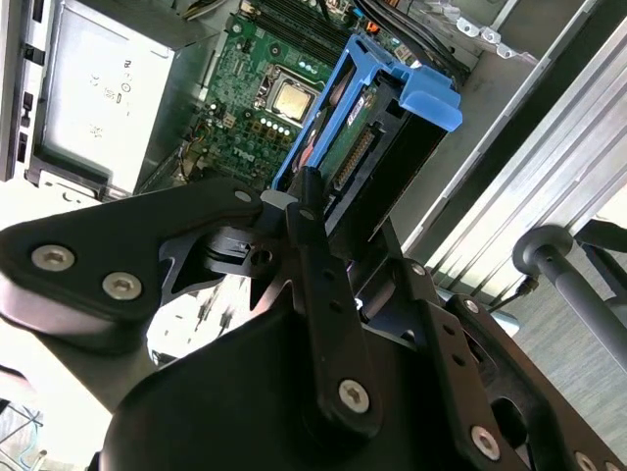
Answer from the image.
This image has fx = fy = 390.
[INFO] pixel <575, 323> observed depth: 1789 millimetres.
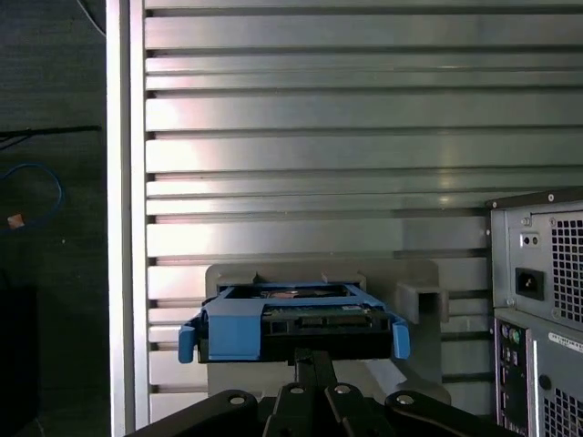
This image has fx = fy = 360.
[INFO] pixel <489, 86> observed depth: 351 millimetres.
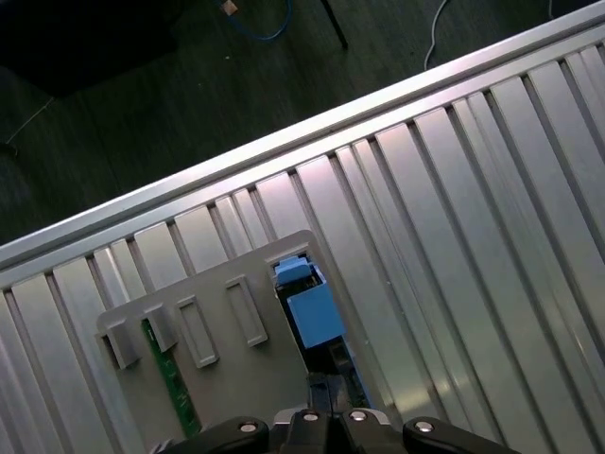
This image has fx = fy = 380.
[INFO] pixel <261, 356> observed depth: 326 millimetres.
